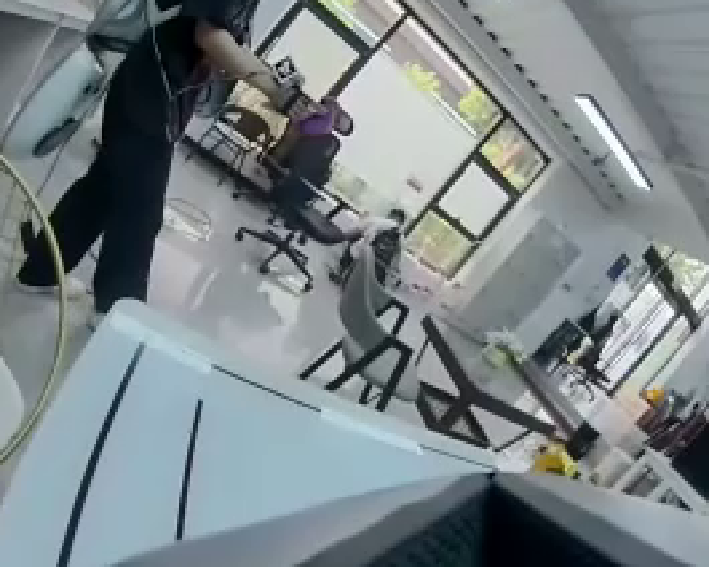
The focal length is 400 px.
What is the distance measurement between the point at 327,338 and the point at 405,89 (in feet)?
9.536

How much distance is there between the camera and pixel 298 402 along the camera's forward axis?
1.763 ft

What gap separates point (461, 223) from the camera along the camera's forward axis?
4338 millimetres

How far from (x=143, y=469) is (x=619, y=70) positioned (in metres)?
3.237

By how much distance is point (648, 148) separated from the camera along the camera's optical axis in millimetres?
2676

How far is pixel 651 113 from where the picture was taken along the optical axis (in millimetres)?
2388

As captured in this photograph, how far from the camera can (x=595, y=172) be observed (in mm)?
3776

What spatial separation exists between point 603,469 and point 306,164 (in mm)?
3732

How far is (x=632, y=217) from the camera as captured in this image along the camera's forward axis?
3532 mm

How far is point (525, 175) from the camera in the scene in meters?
4.126

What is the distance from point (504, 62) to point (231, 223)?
10.361 feet

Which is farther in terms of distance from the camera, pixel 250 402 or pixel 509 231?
pixel 509 231

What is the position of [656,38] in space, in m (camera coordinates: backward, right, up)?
(-1.851, 1.812, 1.625)

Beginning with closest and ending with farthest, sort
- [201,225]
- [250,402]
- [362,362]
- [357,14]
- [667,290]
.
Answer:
[250,402], [362,362], [201,225], [667,290], [357,14]

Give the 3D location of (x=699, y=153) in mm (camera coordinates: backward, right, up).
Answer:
(-2363, 2680, 1091)

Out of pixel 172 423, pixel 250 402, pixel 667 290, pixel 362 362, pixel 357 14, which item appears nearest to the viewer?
pixel 172 423

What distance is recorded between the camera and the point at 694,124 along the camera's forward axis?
2.170m

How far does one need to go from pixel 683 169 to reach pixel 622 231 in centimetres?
140.9

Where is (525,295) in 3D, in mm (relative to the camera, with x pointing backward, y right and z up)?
(-4085, 1824, -135)

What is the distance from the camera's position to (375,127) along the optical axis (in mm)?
4221

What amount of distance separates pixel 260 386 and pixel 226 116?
381.9 cm

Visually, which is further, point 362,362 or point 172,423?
point 362,362

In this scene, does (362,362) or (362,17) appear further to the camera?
(362,17)
